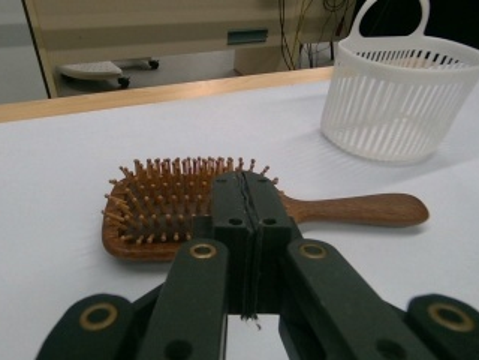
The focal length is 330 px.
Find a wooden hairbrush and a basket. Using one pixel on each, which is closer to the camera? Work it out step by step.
Wooden hairbrush: at (159, 195), depth ≈ 21.4 cm
Basket: at (404, 78), depth ≈ 25.9 cm
Compare the depths: 21.4 < 25.9
Answer: wooden hairbrush
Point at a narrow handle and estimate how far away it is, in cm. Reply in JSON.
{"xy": [395, 210], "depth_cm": 24.4}
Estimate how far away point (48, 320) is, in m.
0.179
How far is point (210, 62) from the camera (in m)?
2.260
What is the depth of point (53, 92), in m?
1.322
